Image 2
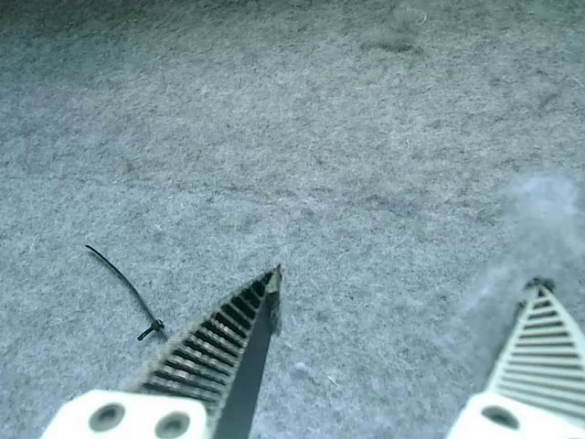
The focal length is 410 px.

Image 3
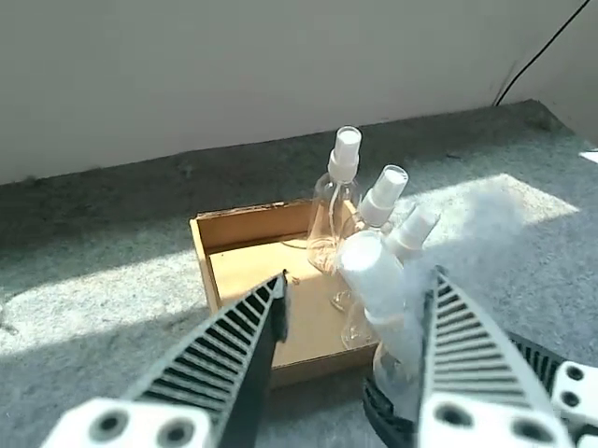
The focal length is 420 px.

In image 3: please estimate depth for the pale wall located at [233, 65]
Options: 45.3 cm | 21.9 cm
45.3 cm

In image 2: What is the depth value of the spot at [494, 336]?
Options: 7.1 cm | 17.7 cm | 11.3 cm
17.7 cm

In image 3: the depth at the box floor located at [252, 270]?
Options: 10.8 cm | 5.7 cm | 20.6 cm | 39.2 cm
39.2 cm

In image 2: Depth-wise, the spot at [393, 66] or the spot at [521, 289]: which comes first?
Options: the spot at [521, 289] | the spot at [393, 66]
the spot at [521, 289]

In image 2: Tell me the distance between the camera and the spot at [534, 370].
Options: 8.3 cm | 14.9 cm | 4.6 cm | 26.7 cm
8.3 cm

